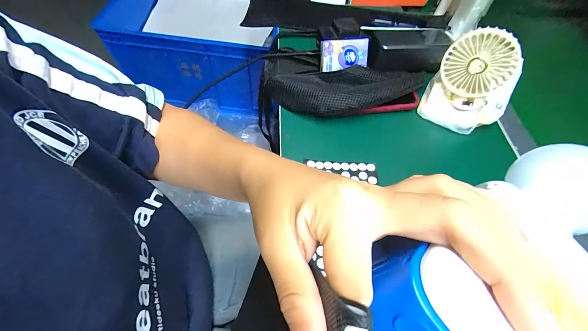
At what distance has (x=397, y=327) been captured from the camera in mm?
99

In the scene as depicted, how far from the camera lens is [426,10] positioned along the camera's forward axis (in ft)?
2.079

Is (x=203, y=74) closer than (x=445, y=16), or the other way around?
(x=445, y=16)

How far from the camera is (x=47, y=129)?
0.193m

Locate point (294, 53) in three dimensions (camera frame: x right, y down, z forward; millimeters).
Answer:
(0, -200, 480)

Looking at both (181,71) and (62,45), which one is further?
(181,71)

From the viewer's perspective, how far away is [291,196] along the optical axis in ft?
0.425

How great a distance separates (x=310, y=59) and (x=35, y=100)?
15.05 inches

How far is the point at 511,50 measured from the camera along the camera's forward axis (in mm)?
356

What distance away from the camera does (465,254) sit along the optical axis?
0.092 meters

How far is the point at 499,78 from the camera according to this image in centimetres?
38.0

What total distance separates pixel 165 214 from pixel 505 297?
330 mm

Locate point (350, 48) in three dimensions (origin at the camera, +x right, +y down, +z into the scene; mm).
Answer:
(93, -190, 437)

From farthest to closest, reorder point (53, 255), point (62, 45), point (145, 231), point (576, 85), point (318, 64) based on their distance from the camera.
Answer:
point (576, 85), point (318, 64), point (145, 231), point (62, 45), point (53, 255)

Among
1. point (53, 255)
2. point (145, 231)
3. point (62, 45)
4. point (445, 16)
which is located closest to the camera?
point (53, 255)

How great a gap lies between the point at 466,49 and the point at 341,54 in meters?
0.177

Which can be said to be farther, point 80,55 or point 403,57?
point 403,57

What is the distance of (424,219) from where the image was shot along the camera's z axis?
0.331ft

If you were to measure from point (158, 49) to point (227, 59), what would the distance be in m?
0.228

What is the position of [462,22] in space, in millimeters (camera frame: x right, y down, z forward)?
(348, -295, 557)

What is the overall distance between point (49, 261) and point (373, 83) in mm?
414

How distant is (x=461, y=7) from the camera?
543mm

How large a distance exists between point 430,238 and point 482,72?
0.390 meters
